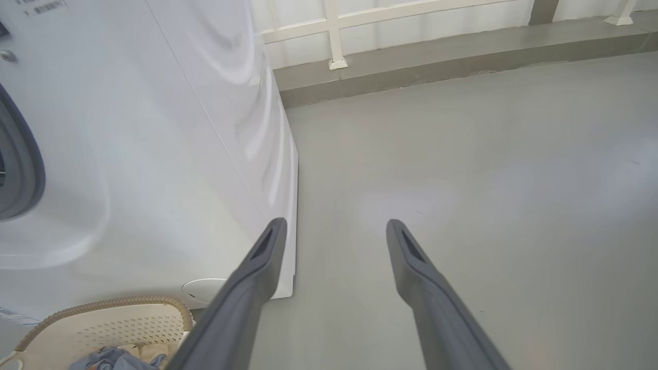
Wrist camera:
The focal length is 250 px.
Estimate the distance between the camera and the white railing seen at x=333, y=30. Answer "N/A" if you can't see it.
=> 82.1 centimetres
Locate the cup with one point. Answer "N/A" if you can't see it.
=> N/A
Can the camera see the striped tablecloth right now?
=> nope
